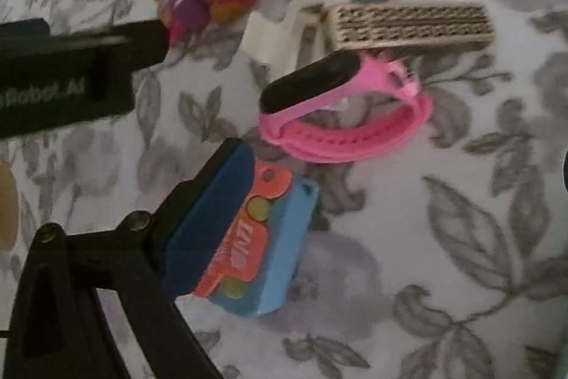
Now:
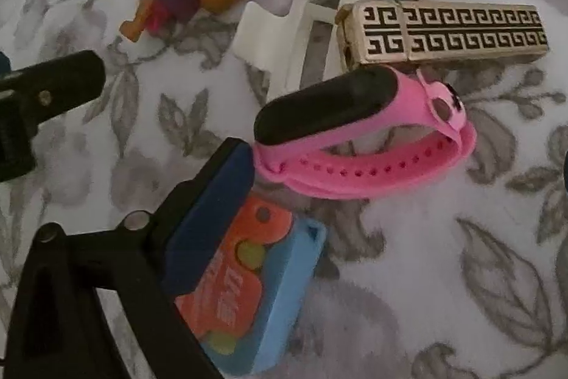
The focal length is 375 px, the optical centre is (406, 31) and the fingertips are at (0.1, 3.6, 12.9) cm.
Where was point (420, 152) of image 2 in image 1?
[391, 122]
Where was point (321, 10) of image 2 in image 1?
[309, 17]
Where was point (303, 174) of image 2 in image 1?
[298, 140]
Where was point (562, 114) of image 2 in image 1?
[510, 89]
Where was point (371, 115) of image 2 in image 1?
[341, 84]
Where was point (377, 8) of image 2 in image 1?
[349, 9]
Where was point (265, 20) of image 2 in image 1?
[265, 26]
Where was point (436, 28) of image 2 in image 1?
[396, 22]
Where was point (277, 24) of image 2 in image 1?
[275, 29]
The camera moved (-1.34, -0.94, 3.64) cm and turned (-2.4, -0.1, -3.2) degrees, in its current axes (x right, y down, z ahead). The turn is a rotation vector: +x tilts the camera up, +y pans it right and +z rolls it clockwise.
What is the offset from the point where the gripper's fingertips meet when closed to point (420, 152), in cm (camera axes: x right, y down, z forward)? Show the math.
Match in image 1: (391, 122)
Lens distortion: small
Corrected for the turn = (391, 122) rotated by (2.4, 0.1, 3.2) degrees = (387, 105)
Parallax in y = 105 - 152 = -47 px
Pixels from centre = 105 - 31 = 74 px
Depth = (focal length · move down - pixels from centre · move ahead) / parallax = (375 · (-0.94) - 74 · 3.64) / (-47) = (-352.5 - 269.36) / (-47) = -621.86 / (-47) = 13.2 cm
Right of the camera = (x - centre x) · depth / focal length = (420 - 406) · 13.2 / 375 = 0.5 cm
Down from the camera = (y - centre y) · depth / focal length = (152 - 31) · 13.2 / 375 = 4.3 cm
Offset = (right, down, depth) - fingertips = (0.5, 4.3, 13.2) - (0.1, 3.6, 12.9) = (0.4, 0.7, 0.3) cm
Between the fingers? yes
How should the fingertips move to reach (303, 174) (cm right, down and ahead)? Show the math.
Match in image 1: (298, 140)
Lens distortion: large, but it mostly cancels out here
Corrected for the turn = (298, 140) rotated by (2.4, 0.1, 3.2) degrees = (294, 117)
Parallax in y = 117 - 174 = -57 px
Pixels from centre = 117 - 31 = 86 px
Depth = (focal length · move down - pixels from centre · move ahead) / parallax = (375 · (-0.94) - 86 · 3.64) / (-57) = (-352.5 - 313.04) / (-57) = -665.54 / (-57) = 11.7 cm
Right of the camera ≈ -3.5 cm
Down from the camera ≈ 4.8 cm
Offset = (right, down, depth) - fingertips = (-3.5, 4.8, 11.7) - (0.1, 3.6, 12.9) = (-3.6, 1.2, -1.2) cm
Between the fingers? maybe
